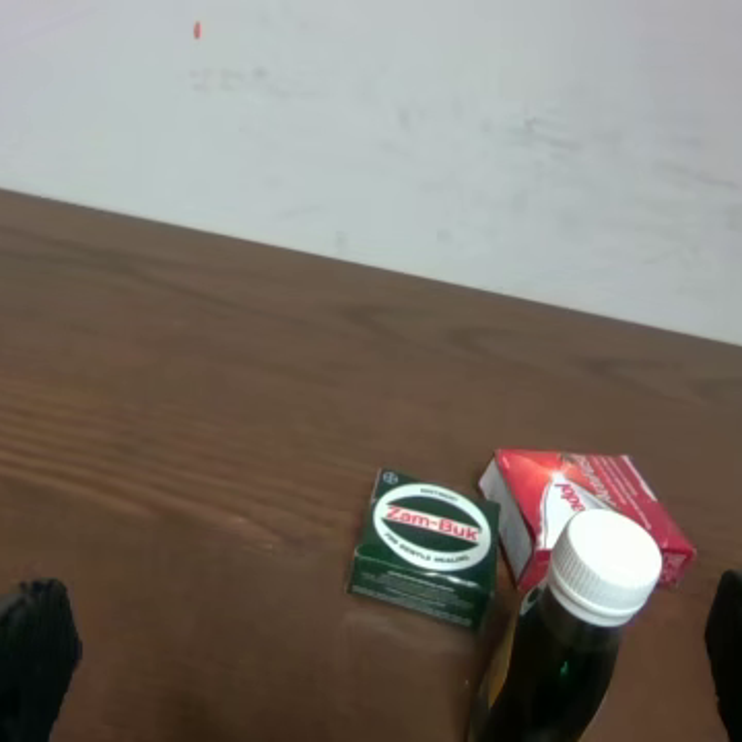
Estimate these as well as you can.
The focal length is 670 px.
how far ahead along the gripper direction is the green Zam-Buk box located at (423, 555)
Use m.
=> I'd say 0.16 meters.
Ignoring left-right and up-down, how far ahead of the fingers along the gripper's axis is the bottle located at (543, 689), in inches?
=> Still 3 inches.
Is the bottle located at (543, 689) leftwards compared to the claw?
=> no
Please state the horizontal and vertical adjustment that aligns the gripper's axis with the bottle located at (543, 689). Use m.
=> The sideways and vertical offset from the gripper's axis to the bottle located at (543, 689) is 0.05 meters right and 0.11 meters down.
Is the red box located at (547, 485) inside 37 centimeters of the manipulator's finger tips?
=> yes
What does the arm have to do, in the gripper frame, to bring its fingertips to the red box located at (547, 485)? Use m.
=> Go 0.09 meters right, 0.12 meters down and 0.20 meters forward.
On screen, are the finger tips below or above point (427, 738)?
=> In the frame, the finger tips are above point (427, 738).
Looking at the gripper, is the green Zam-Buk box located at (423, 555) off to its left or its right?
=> right
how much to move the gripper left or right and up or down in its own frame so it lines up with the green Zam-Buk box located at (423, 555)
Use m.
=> Go 0.02 meters right and 0.13 meters down.
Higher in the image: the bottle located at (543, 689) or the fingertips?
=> The fingertips are higher in the image.
